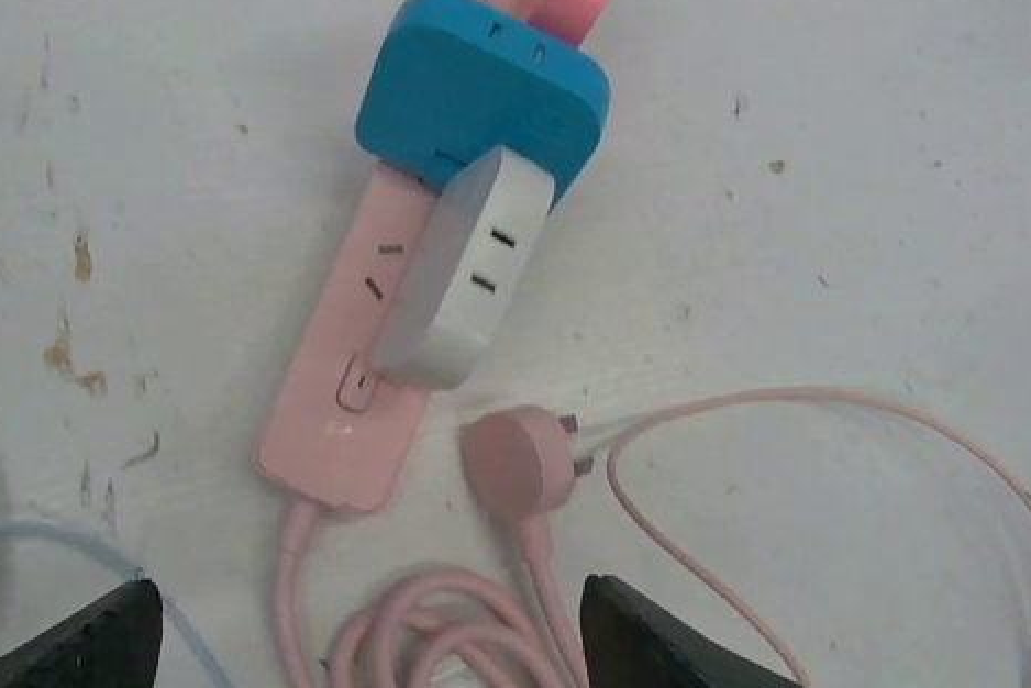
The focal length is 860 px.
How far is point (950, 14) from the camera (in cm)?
34.3
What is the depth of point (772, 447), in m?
0.318
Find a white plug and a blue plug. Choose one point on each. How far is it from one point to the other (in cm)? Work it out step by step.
White plug: pixel (486, 220), depth ≈ 21.2 cm
Blue plug: pixel (473, 80), depth ≈ 22.4 cm
Offset across the image ≈ 4.0 cm
Depth offset = 22.4 - 21.2 = 1.2 cm
Distance = sqrt(offset across the image^2 + depth offset^2) = sqrt(4.0^2 + 1.2^2) = 4.2 cm
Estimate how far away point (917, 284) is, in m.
0.333
